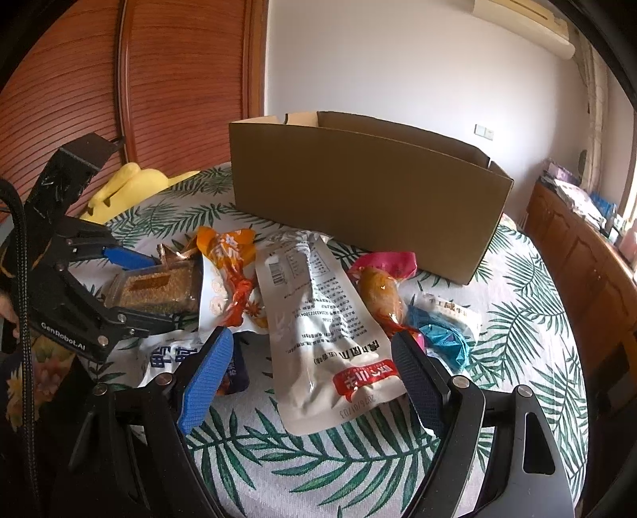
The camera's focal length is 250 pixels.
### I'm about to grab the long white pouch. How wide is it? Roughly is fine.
66 millimetres

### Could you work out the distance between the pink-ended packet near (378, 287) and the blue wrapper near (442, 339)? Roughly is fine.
61 millimetres

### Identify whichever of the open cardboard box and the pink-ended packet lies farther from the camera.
the open cardboard box

